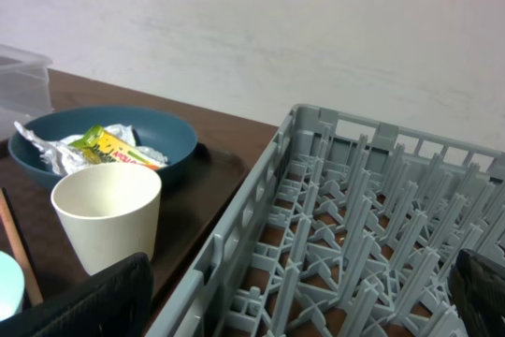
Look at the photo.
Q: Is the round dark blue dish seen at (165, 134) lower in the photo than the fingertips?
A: No.
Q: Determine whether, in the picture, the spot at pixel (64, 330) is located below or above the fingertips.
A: In the picture, the spot at pixel (64, 330) is below the fingertips.
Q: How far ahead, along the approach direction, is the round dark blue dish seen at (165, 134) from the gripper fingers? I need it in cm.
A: Close to 36.6 cm.
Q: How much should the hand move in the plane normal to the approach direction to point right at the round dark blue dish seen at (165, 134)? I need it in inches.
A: In the gripper frame, pointing the fingers straight at the round dark blue dish seen at (165, 134) calls for a shift of 8.0 in to the left and 2.9 in down.
